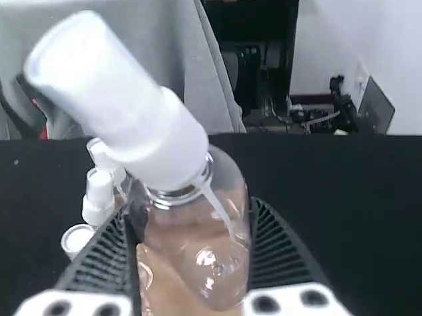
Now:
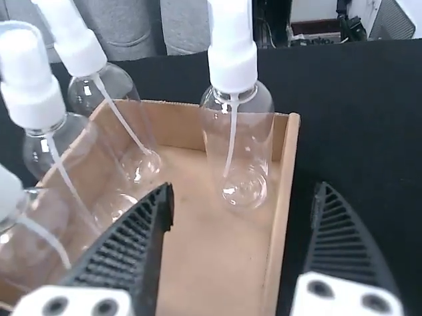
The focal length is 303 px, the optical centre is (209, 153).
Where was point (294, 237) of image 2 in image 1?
hidden
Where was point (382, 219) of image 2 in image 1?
[331, 244]
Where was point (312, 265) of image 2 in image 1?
on the gripper
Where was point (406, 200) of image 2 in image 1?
[348, 232]
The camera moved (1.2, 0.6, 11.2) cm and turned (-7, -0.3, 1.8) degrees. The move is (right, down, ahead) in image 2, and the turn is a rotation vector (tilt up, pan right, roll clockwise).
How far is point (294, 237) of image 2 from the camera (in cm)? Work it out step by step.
In image 1: hidden, so can't triangulate
Depth ~ 19.9 cm
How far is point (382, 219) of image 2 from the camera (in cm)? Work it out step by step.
In image 1: (331, 244)
Lens distortion: small
Corrected for the turn = (331, 244) rotated by (7, 0.3, -1.8) degrees = (332, 201)
Parallax in x = 332 - 382 = -50 px
Pixels from centre = 332 - 209 = 123 px
Depth = (focal length * move right - pixels from centre * move ahead) / parallax = (303 * 1.2 - 123 * 11.2) / (-50) = (363.6 - 1377.6) / (-50) = -1014 / (-50) = 20.3 cm
